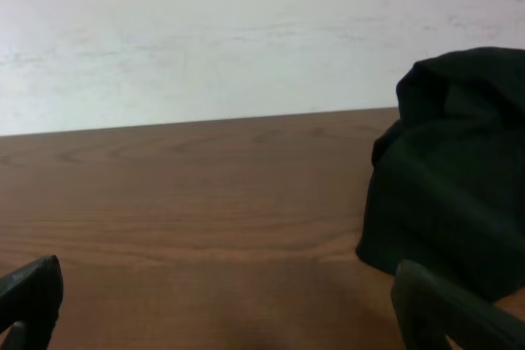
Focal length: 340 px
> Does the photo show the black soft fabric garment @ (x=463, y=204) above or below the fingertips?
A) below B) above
B
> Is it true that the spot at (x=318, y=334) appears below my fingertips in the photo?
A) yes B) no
A
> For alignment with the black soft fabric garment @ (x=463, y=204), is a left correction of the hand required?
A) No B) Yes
A
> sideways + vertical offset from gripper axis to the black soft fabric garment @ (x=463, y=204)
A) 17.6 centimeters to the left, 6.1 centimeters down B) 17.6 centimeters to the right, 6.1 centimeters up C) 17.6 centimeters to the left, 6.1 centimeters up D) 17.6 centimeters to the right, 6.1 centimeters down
D
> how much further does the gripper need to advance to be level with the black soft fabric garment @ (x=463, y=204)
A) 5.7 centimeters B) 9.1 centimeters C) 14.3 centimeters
C
